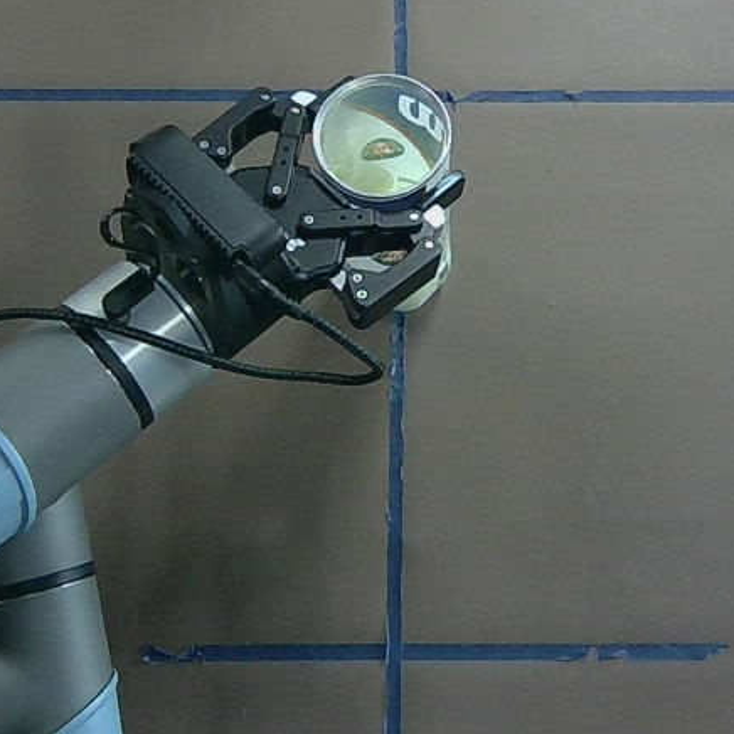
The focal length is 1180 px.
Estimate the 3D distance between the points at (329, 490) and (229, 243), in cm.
31.3
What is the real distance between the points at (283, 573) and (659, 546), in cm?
24.9
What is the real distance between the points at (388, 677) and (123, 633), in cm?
17.2
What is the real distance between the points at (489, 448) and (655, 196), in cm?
22.5
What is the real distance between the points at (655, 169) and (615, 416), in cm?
19.3
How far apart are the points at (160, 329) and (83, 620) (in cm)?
18.0
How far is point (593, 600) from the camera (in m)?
0.767
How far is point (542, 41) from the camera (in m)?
0.917
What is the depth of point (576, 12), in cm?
92.8
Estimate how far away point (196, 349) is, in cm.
58.2
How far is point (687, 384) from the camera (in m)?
0.820
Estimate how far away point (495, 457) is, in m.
0.799
